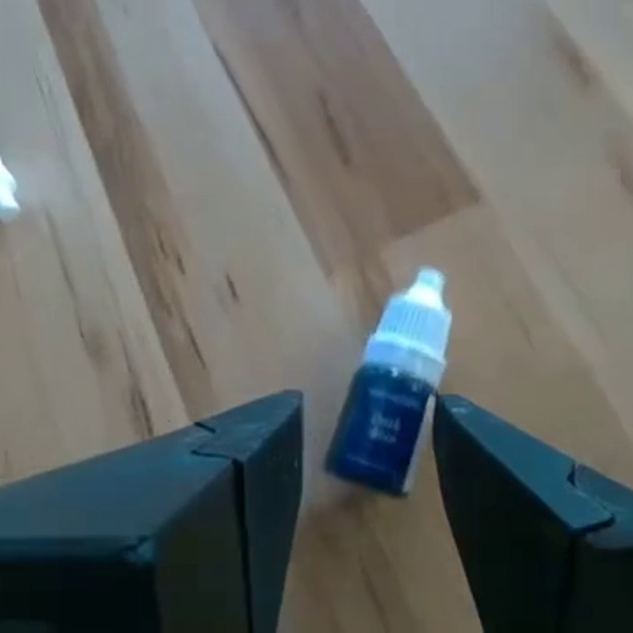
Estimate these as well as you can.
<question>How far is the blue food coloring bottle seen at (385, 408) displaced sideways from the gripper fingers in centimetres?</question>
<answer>right by 0.2 centimetres</answer>
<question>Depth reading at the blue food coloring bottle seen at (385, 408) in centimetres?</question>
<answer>11.3 centimetres</answer>
